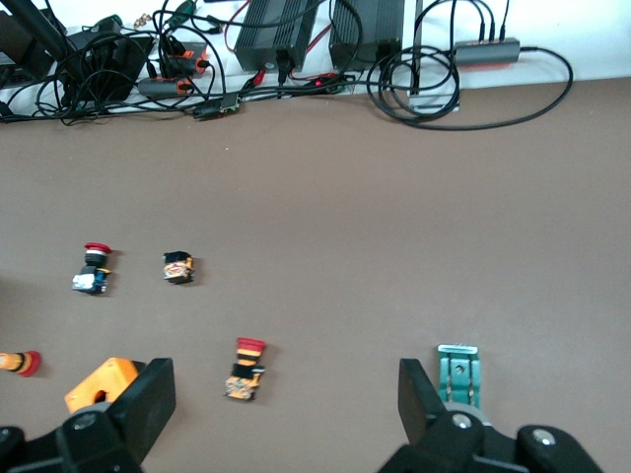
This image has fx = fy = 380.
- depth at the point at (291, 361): 50.0 cm.
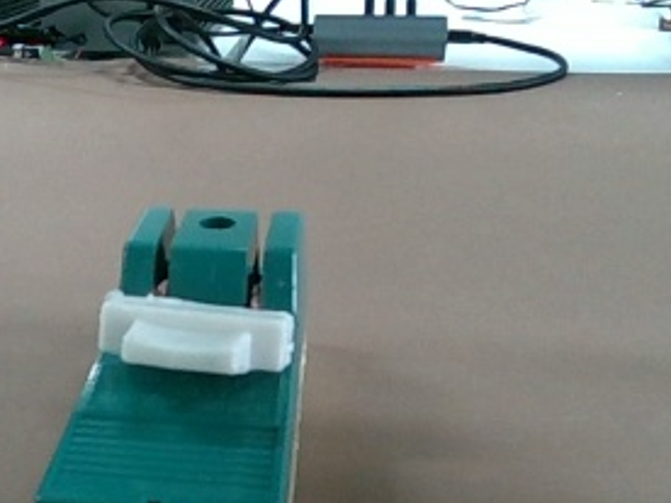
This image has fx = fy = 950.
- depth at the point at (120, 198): 39.3 cm.
